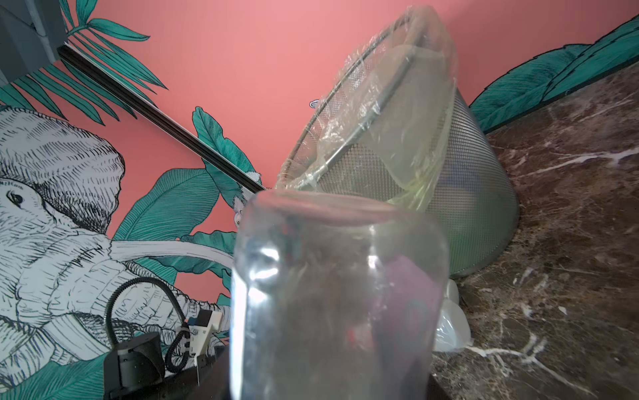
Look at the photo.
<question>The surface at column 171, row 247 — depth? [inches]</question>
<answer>28.4 in</answer>
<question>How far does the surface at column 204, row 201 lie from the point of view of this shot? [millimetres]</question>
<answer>822 mm</answer>
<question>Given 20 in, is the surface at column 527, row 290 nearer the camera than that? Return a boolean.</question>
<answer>true</answer>
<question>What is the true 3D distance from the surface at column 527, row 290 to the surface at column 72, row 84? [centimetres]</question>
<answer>118.2 cm</answer>
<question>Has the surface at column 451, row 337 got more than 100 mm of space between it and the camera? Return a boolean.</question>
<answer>true</answer>
